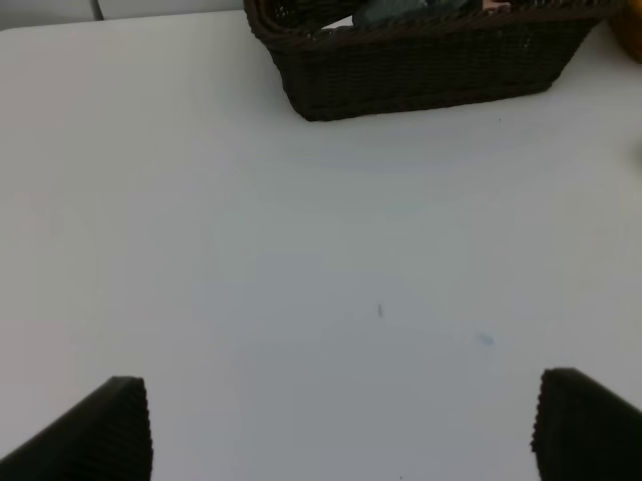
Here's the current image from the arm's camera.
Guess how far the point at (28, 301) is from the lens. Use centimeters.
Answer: 40.2 cm
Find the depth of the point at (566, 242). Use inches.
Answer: 16.5 in
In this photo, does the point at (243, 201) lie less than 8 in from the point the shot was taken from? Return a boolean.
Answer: False
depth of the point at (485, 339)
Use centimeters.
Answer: 37.5 cm
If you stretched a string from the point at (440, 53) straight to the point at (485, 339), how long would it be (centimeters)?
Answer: 20.8 cm
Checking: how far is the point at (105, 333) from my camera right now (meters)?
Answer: 0.386 m
